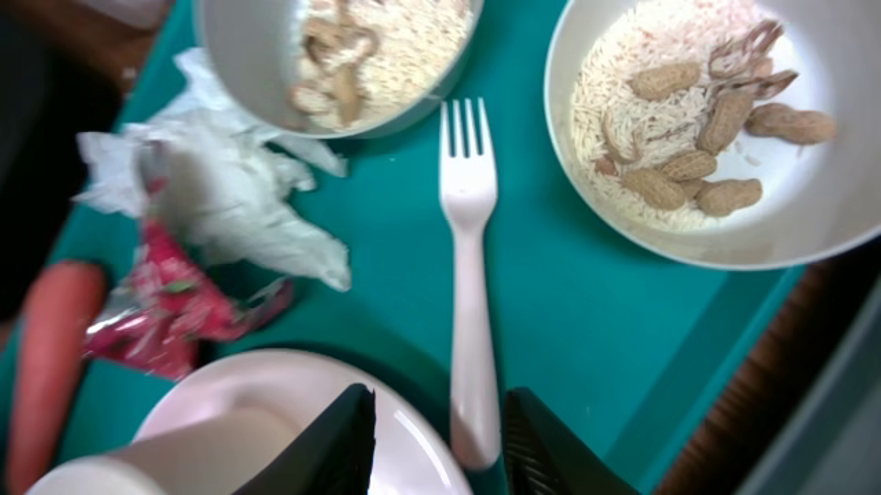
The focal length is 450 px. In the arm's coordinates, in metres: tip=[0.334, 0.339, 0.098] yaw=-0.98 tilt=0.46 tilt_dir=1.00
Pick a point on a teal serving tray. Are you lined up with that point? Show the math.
Teal serving tray: pixel (628, 329)
Where the gripper would land: (482, 325)
Gap right in the picture: about 0.061 m
Gap up in the picture: about -0.001 m
Picture right, in the arm's axes = (cos(yaw), sin(yaw)) = (cos(-0.98), sin(-0.98)) = (0.557, -0.830)
Picture up, in the arm's axes = (-sin(yaw), cos(yaw)) = (0.830, 0.557)
Move = gap right * picture right + gap up * picture up = 0.061 * (0.557, -0.830) + (-0.001) * (0.830, 0.557) = (0.033, -0.051) m
New position = tip + move = (0.334, 0.339) + (0.033, -0.051) = (0.367, 0.288) m
Distance to move = sqrt(0.033^2 + (-0.051)^2) = 0.061 m
Lined up (within 0.02 m)? 0.061 >= 0.02, so no
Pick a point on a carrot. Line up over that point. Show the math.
Carrot: pixel (65, 296)
Where the gripper would land: (482, 325)
Gap right in the picture: about -0.216 m
Gap up in the picture: about 0.006 m
Picture right, in the arm's axes = (cos(yaw), sin(yaw)) = (cos(-0.98), sin(-0.98)) = (0.557, -0.830)
Picture up, in the arm's axes = (-sin(yaw), cos(yaw)) = (0.830, 0.557)
Move = gap right * picture right + gap up * picture up = -0.216 * (0.557, -0.830) + 0.006 * (0.830, 0.557) = (-0.115, 0.183) m
New position = tip + move = (0.334, 0.339) + (-0.115, 0.183) = (0.219, 0.522) m
Distance to move = sqrt((-0.115)^2 + 0.183^2) = 0.216 m
Lined up to begin with (within 0.02 m)? 0.216 >= 0.02, so no
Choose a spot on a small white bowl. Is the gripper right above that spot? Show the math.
Small white bowl: pixel (815, 217)
Where the gripper would land: (482, 325)
Gap right in the picture: about 0.114 m
Gap up in the picture: about 0.044 m
Picture right, in the arm's axes = (cos(yaw), sin(yaw)) = (cos(-0.98), sin(-0.98)) = (0.557, -0.830)
Picture up, in the arm's axes = (-sin(yaw), cos(yaw)) = (0.830, 0.557)
Move = gap right * picture right + gap up * picture up = 0.114 * (0.557, -0.830) + 0.044 * (0.830, 0.557) = (0.100, -0.070) m
New position = tip + move = (0.334, 0.339) + (0.100, -0.070) = (0.434, 0.269) m
Distance to move = sqrt(0.100^2 + (-0.070)^2) = 0.122 m
Lined up (within 0.02 m)? 0.122 >= 0.02, so no
